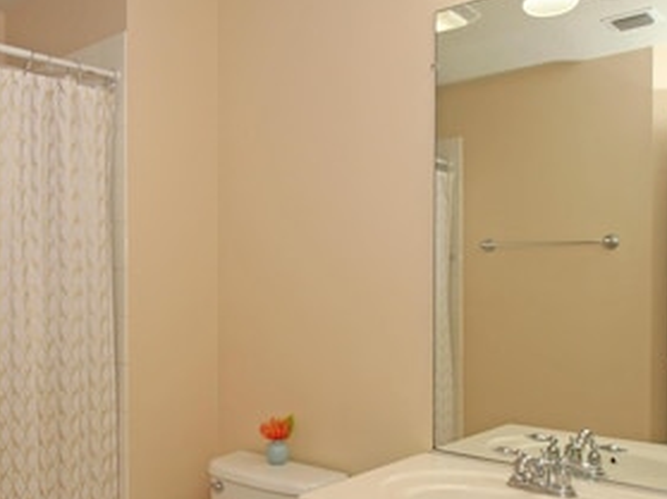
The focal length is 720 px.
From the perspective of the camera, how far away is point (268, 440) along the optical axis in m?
2.28

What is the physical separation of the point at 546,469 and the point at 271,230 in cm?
112

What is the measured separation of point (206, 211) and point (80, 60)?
26.0 inches

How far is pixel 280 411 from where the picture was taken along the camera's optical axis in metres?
2.35

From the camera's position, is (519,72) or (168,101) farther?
(168,101)

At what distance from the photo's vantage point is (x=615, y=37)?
1.86 metres

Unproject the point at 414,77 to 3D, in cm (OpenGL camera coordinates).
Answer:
(21, 47, -211)

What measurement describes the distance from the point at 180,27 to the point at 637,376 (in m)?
1.73

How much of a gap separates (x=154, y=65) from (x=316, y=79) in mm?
534

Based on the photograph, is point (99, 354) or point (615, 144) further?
point (99, 354)

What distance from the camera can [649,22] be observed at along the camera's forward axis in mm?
1820

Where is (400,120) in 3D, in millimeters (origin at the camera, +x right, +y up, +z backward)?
(177, 360, -2135)

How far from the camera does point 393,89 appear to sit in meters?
2.15

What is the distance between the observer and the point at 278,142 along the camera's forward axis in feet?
7.82

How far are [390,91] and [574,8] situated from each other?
0.51m

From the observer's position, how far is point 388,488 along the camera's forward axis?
1.76 metres

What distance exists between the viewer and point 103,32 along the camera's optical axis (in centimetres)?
234

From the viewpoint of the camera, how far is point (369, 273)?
2.18m

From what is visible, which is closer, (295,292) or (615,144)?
(615,144)

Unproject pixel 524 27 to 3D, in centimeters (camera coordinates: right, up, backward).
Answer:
(47, 56, -197)

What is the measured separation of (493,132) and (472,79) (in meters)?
0.15
